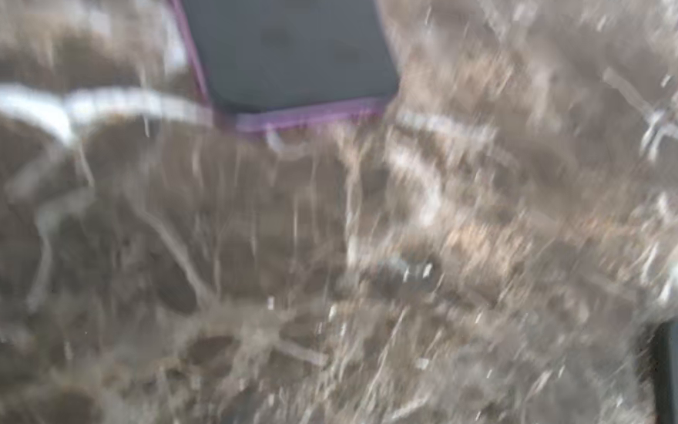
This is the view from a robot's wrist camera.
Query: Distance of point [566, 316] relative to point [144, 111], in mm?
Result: 174 millimeters
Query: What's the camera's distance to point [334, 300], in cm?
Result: 17.8 centimeters
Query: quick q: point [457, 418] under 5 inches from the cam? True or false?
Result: false
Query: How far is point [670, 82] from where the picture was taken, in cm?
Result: 28.0 centimeters
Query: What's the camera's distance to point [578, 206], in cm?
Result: 22.9 centimeters
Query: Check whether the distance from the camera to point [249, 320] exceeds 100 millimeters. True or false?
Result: true
